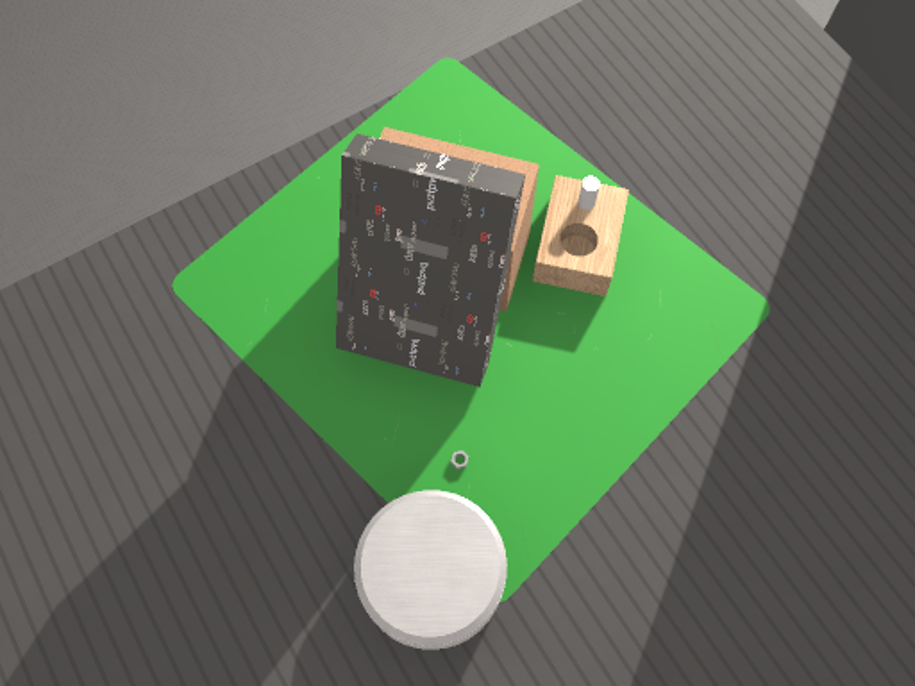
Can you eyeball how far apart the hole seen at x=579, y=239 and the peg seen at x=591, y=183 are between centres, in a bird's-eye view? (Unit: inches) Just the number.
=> 1.1
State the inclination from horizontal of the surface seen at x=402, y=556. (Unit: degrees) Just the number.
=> 0
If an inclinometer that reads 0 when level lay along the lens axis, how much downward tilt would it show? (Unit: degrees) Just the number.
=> 67
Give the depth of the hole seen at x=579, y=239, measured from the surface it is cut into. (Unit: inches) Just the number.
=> 0.6
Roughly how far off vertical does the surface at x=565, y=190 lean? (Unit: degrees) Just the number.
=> 90
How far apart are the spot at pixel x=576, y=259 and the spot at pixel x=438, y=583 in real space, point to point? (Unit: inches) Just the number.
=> 8.8
